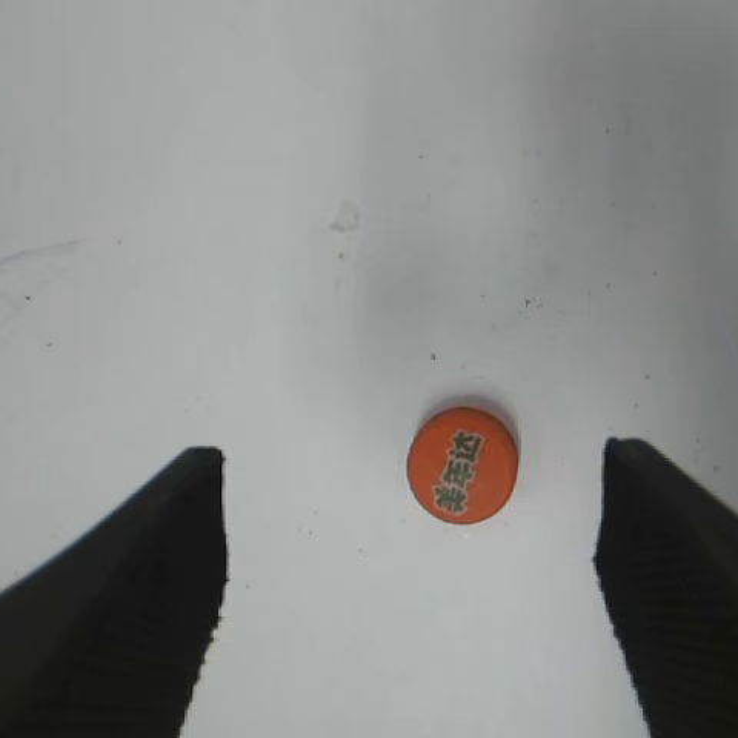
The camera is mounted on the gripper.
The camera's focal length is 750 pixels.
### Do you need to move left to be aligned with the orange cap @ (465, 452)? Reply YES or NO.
NO

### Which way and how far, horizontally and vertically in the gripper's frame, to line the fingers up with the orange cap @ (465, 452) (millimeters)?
right: 14, then down: 35

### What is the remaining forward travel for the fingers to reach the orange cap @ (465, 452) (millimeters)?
67

